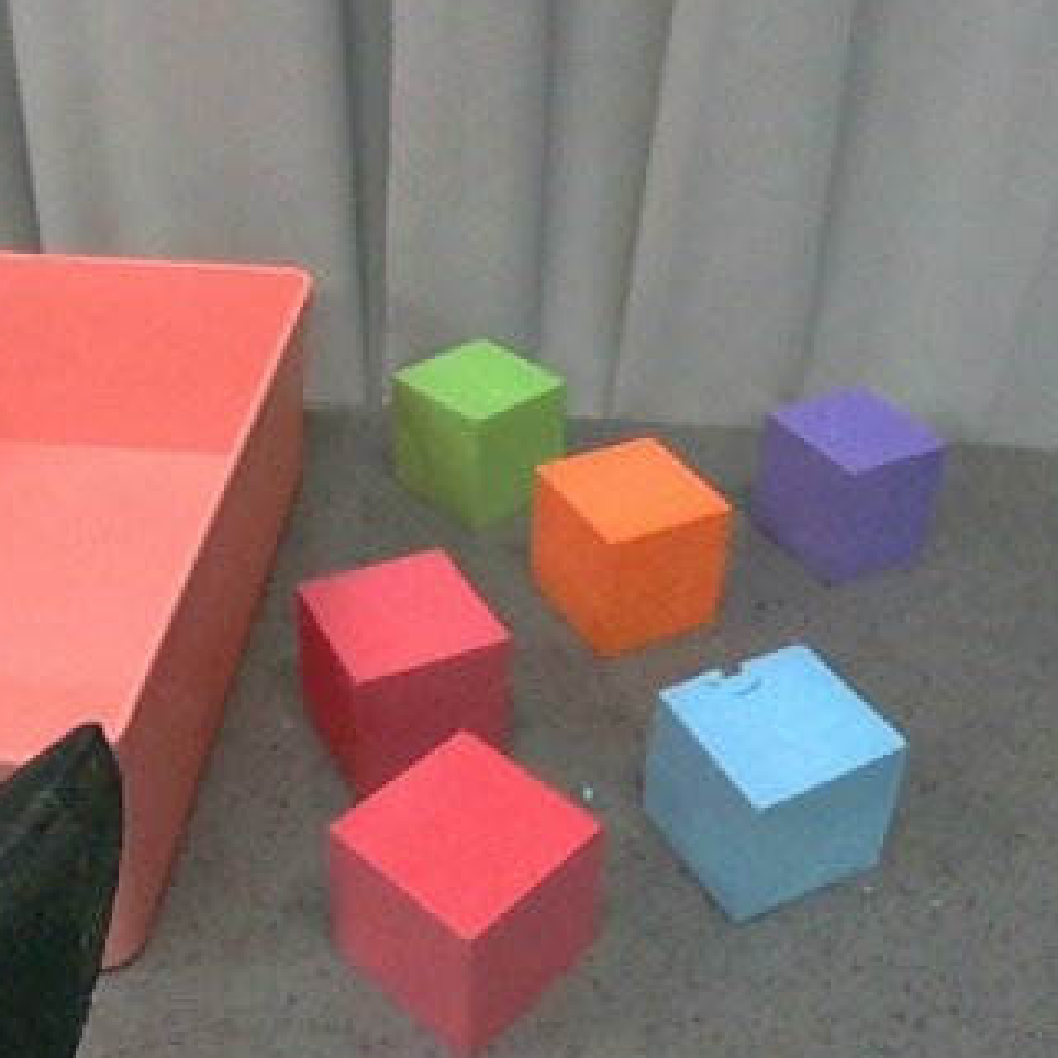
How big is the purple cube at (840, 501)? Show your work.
True span ≈ 8.9 cm
Edges: (823, 577), (866, 395)
Apparent span = sqrt((866 - 823)^2 + (577 - 395)^2) = 187 px
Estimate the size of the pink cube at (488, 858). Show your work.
True span ≈ 8.1 cm
Edges: (371, 976), (555, 792)
Apparent span = sqrt((555 - 371)^2 + (976 - 792)^2) = 260 px
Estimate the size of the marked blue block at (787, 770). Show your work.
True span ≈ 8.9 cm
Edges: (656, 825), (890, 727)
Apparent span = sqrt((890 - 656)^2 + (825 - 727)^2) = 254 px
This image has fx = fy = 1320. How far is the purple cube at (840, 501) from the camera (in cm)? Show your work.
Distance from the camera = focal length * true span / apparent span = 1320 * 8.9 / 187 = 62.8 cm
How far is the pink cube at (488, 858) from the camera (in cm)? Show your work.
Distance from the camera = focal length * true span / apparent span = 1320 * 8.1 / 260 = 41.1 cm
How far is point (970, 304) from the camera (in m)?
0.677
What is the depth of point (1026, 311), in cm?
67.6
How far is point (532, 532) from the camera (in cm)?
58.3
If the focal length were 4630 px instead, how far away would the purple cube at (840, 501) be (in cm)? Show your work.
Distance from the camera = focal length * true span / apparent span = 4630 * 8.9 / 187 = 220.4 cm
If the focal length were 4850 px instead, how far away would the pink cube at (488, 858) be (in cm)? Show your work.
Distance from the camera = focal length * true span / apparent span = 4850 * 8.1 / 260 = 151.1 cm
